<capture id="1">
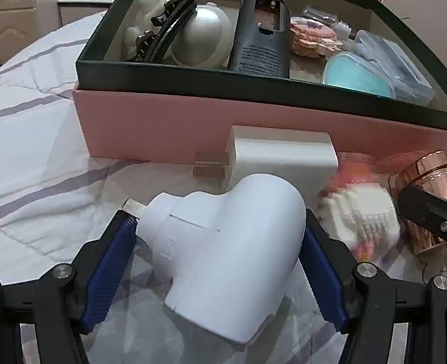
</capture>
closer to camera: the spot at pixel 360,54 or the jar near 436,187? the jar near 436,187
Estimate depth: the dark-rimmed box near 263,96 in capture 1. ~4.4 in
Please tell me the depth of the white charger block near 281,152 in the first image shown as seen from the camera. ~4.6 in
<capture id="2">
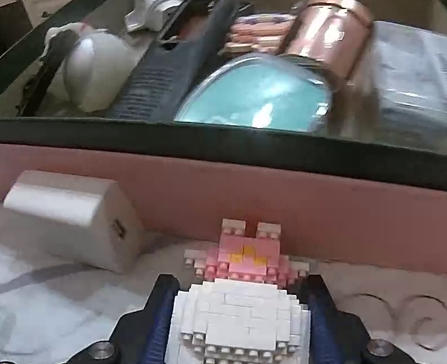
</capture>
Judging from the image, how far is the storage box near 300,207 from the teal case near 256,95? ~2.1 in
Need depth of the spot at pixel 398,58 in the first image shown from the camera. ~8.3 in
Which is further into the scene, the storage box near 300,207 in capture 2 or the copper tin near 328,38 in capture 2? the copper tin
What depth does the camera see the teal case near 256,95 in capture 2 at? ~5.3 in
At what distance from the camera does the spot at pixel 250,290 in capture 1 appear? ~2.9 in
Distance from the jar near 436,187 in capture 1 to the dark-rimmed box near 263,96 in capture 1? ~4.4 in
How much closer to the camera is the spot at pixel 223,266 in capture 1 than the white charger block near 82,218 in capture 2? 1.3 in
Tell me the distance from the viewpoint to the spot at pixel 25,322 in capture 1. ~2.4 in
